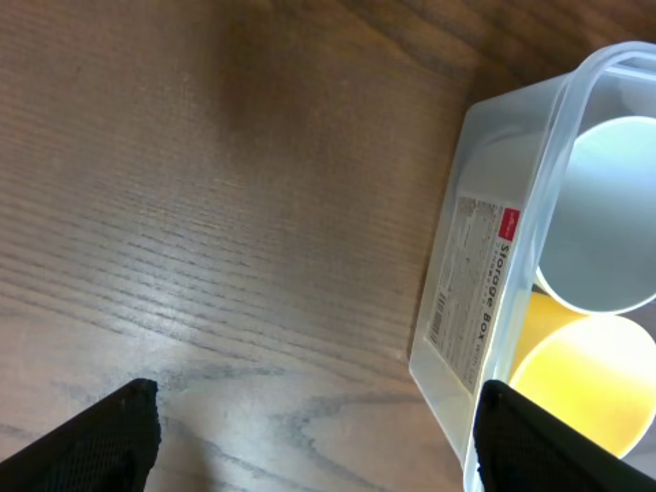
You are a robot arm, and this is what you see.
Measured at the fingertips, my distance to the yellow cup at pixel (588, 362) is 0.163m.
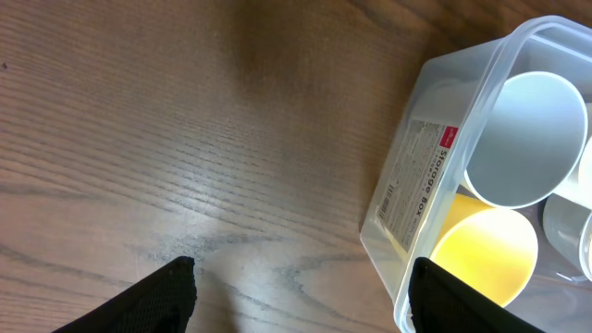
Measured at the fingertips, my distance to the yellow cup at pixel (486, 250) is 0.171m.
